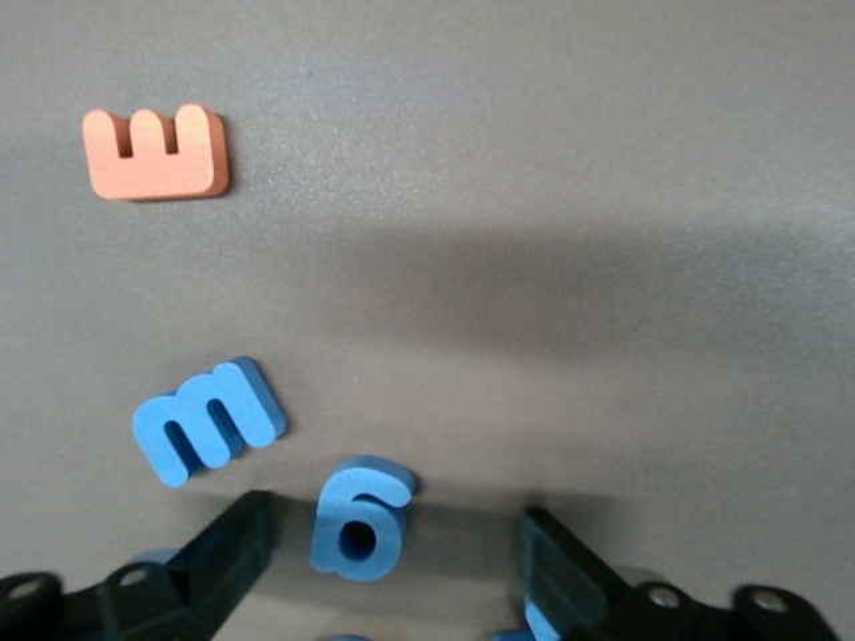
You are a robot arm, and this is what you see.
For a two-finger grasp, how wide is the blue letter at x=194, y=426, in centimetres? Leave out the unit.
Answer: 2.4
Figure out the length of the blue letter at x=194, y=426. Measure in centimetres. Leave out the unit.
Answer: 3.7
Please report the distance between the lens and the blue letter at x=194, y=426. Measure in centimetres. Leave out the unit.
Answer: 13.4
